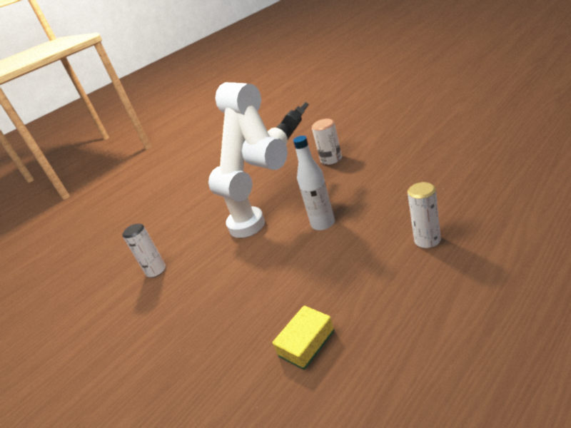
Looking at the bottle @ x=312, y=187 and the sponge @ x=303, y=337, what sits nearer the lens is the sponge.
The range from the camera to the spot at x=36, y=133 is 251.4 cm.
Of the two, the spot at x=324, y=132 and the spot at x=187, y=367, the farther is the spot at x=324, y=132.
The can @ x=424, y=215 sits 87.0 cm from the camera.
